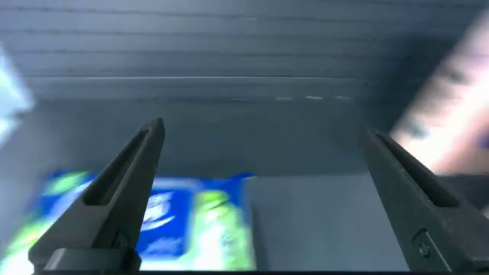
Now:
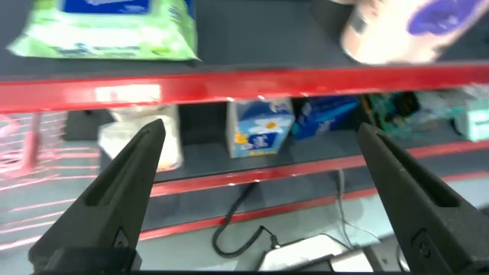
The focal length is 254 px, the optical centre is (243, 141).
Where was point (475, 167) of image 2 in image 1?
out of view
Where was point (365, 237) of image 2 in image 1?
out of view
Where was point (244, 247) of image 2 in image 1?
out of view
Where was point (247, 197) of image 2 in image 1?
out of view
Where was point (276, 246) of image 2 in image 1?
out of view
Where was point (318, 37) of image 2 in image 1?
hidden
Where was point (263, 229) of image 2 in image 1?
out of view
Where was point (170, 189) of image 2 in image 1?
out of view
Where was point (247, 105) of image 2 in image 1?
out of view
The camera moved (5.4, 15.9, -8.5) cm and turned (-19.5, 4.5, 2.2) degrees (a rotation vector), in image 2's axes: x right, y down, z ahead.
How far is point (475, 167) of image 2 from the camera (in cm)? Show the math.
In image 1: out of view, so can't triangulate
Estimated depth ~ 127.5 cm
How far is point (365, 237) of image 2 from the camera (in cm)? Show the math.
In image 1: out of view, so can't triangulate
Estimated depth ~ 113.9 cm
